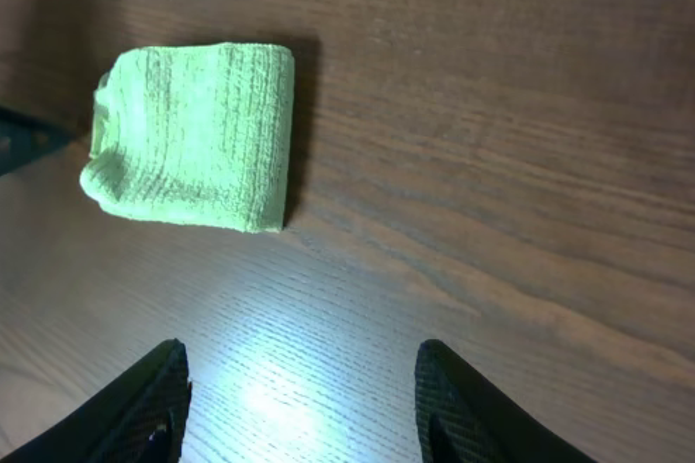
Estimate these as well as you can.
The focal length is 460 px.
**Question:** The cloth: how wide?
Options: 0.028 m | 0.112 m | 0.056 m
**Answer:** 0.112 m

